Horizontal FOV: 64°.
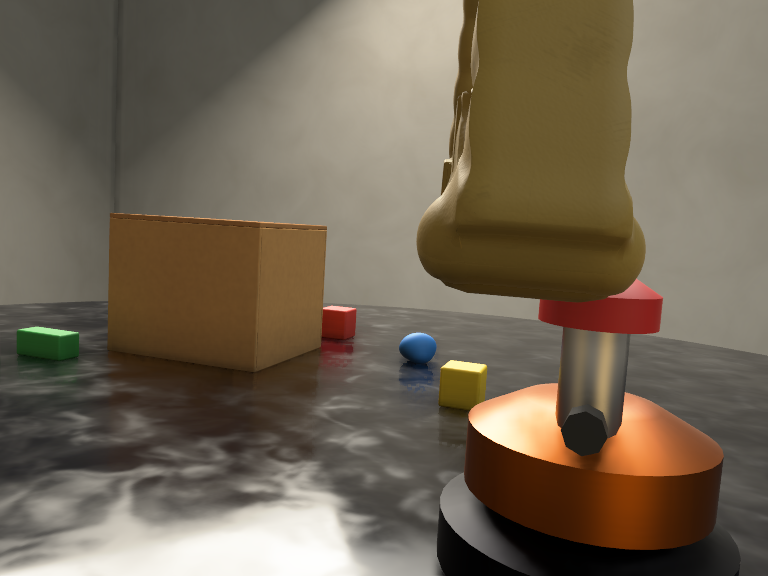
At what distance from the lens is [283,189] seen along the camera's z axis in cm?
396.0

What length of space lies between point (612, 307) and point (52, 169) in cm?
435.4

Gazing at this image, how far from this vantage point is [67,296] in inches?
160.92

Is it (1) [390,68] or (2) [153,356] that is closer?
(2) [153,356]

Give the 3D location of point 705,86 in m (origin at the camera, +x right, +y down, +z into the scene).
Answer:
(1.631, -1.022, 3.139)

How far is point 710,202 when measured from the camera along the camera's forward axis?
3.170m

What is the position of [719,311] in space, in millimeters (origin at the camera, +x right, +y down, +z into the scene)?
(1730, 121, 3192)

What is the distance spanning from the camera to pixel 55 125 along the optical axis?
387.9 centimetres

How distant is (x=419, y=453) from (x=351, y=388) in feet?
0.420

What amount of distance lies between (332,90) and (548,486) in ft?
12.640

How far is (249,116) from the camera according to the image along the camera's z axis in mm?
4002

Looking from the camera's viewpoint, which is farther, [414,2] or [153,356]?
[414,2]

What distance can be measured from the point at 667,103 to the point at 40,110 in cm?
360.5

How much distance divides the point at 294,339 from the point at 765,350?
330.4cm

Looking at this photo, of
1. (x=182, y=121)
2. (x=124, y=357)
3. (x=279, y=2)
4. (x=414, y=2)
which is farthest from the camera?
(x=182, y=121)

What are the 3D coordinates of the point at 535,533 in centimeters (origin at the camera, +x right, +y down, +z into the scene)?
(4.7, 7.7, 19.4)

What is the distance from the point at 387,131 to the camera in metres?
3.706

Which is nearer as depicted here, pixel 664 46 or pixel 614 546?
pixel 614 546

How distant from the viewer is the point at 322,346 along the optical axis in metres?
0.587

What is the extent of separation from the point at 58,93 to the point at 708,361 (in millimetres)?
4224

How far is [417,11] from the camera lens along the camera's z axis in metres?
3.594

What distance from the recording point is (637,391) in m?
0.486

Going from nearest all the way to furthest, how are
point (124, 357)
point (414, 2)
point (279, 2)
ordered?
point (124, 357) → point (414, 2) → point (279, 2)
